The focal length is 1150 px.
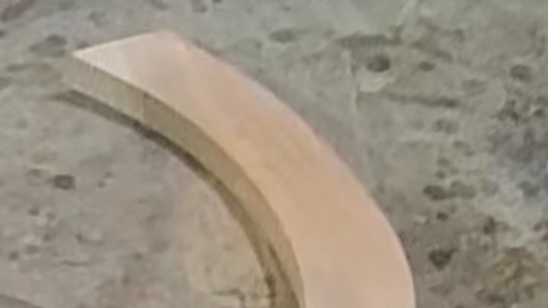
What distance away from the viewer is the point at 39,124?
69.3 cm

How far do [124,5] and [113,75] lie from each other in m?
0.129

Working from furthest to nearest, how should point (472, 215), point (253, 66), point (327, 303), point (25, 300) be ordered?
point (253, 66)
point (472, 215)
point (25, 300)
point (327, 303)

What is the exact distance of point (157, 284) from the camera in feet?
1.963

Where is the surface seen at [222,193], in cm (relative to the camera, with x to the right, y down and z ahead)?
(-2.9, 2.2, 65.6)

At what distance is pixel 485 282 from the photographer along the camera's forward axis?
0.607 m

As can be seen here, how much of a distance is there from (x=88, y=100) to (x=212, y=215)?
0.116 metres

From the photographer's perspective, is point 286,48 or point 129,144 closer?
point 129,144

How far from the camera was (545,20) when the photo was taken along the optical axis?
0.802 meters

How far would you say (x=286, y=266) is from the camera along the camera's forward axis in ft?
1.987

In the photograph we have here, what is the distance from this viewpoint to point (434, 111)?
719 millimetres

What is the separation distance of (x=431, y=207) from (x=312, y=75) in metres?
0.137

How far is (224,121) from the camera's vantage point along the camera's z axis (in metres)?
0.649

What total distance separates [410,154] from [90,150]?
188mm

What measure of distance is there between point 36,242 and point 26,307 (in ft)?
0.152

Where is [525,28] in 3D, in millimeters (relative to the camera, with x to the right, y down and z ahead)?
(174, -87, 791)

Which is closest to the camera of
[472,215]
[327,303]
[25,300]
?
[327,303]

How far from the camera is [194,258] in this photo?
614 mm

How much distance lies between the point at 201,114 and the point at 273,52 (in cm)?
11.4

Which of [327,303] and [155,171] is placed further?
[155,171]

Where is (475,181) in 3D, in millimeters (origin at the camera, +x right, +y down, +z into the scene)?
(118, 16, 671)

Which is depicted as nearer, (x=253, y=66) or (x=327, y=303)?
(x=327, y=303)

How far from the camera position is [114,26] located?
0.764 metres
